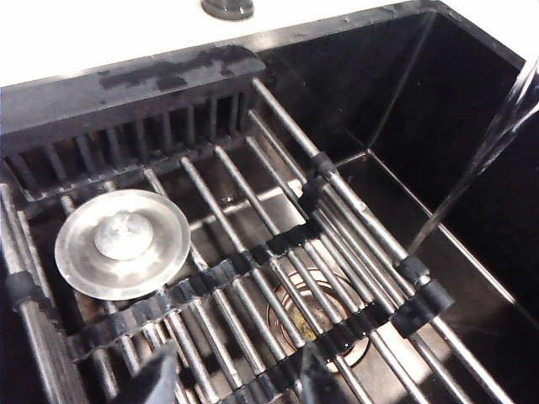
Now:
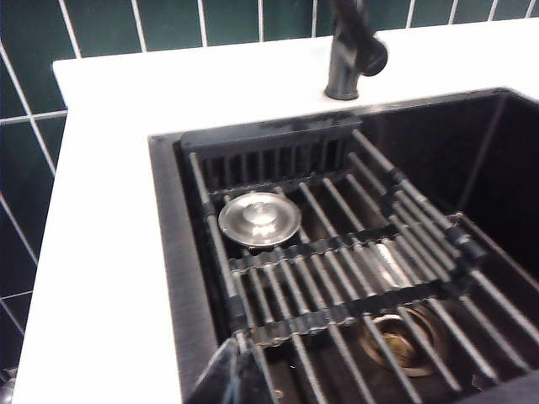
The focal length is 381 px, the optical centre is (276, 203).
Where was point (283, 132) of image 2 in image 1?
[144, 94]
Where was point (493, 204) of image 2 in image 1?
[407, 145]
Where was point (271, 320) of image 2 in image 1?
out of view
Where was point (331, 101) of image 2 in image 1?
[213, 21]
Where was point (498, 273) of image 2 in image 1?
[410, 222]
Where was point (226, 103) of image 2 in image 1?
[38, 31]
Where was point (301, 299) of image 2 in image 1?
[206, 377]
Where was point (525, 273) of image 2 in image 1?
[435, 220]
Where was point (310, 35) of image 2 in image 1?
out of view
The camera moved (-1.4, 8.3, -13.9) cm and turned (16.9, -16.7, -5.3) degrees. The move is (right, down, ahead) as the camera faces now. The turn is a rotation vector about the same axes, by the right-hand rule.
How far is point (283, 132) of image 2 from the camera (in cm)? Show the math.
Same point in image 1: (144, 94)
Lens distortion: small
Corrected for the turn = (144, 94) rotated by (-16.9, 16.7, 5.3) degrees = (268, 207)
Shift in y = 207 - 132 = 75 px
Pixels from centre = 207 - 203 = 4 px
Depth = (focal length * move down - pixels from centre * move ahead) / shift = (381 * 8.3 - 4 * (-13.9)) / 75 = (3162.3 - (-55.6)) / 75 = 3217.9 / 75 = 42.9 cm
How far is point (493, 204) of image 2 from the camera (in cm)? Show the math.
Same point in image 1: (407, 145)
Lens distortion: small
Corrected for the turn = (407, 145) rotated by (-16.9, 16.7, 5.3) degrees = (551, 279)
Shift in y = 279 - 204 = 75 px
Pixels from centre = 279 - 203 = 76 px
Depth = (focal length * move down - pixels from centre * move ahead) / shift = (381 * 8.3 - 76 * (-13.9)) / 75 = (3162.3 - (-1056.4)) / 75 = 4218.7 / 75 = 56.2 cm
